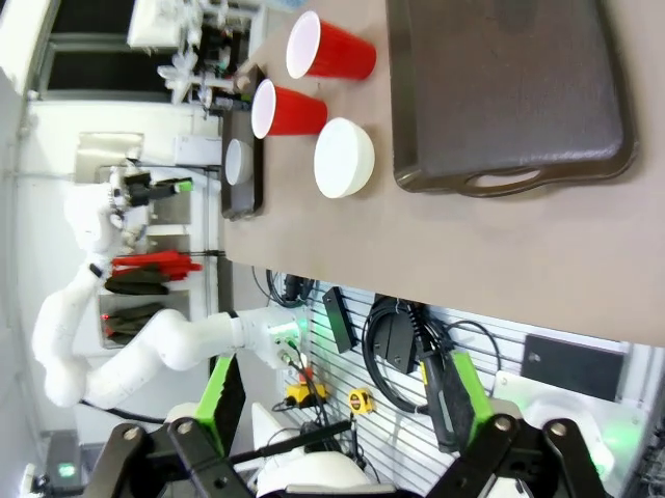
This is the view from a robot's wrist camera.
Question: Which one's further back, the spot at pixel x=177, y=393 or the loose bowl @ x=344, y=156?
Answer: Given the spot at pixel x=177, y=393 and the loose bowl @ x=344, y=156, the farther one from the lens is the spot at pixel x=177, y=393.

Question: The spot at pixel x=196, y=298 or the spot at pixel x=121, y=151: which one is farther away from the camera?
Answer: In terms of distance to the camera, between the spot at pixel x=196, y=298 and the spot at pixel x=121, y=151 the larger belongs to the spot at pixel x=196, y=298.

Question: Now find how far the loose bowl @ x=344, y=156 is from the spot at pixel x=428, y=349.
Answer: As the crow flies, the spot at pixel x=428, y=349 to the loose bowl @ x=344, y=156 is 0.3 m.

